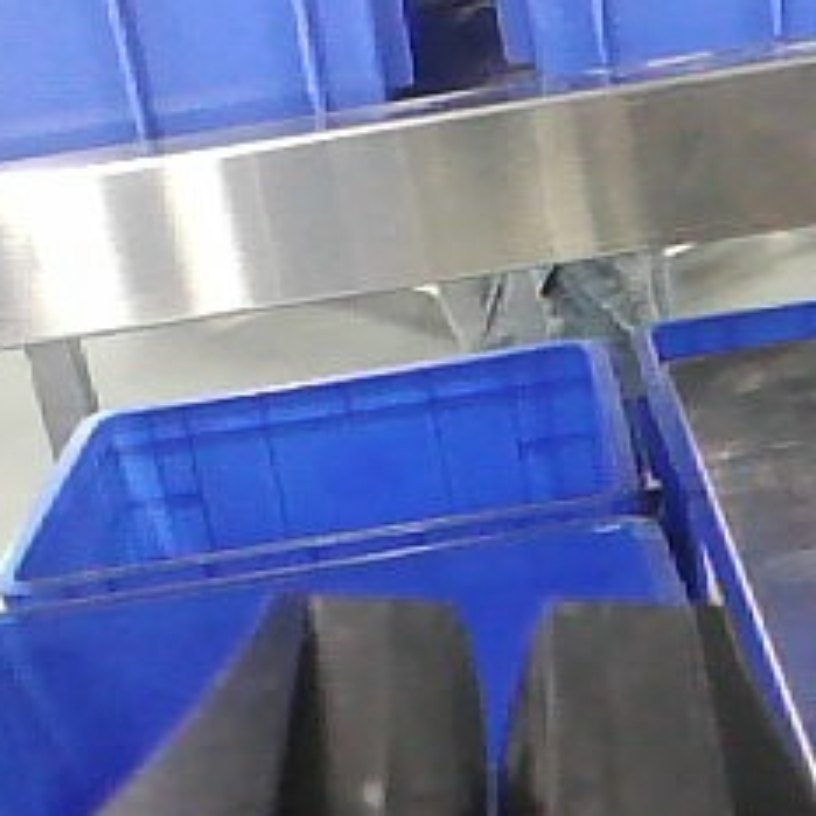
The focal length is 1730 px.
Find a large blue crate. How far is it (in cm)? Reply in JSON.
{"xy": [327, 471], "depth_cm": 137.5}
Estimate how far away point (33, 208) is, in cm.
60.1
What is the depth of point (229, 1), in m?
0.623
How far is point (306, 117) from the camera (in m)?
0.636
